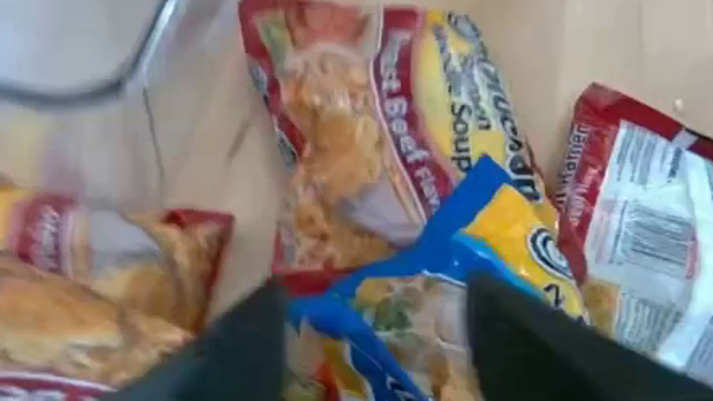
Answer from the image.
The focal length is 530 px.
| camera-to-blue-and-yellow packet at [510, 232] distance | 17.1 centimetres |
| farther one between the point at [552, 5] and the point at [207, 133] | the point at [552, 5] |
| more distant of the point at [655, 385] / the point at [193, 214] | the point at [193, 214] |
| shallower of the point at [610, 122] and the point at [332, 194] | the point at [332, 194] |
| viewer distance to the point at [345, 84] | 20.0 centimetres |
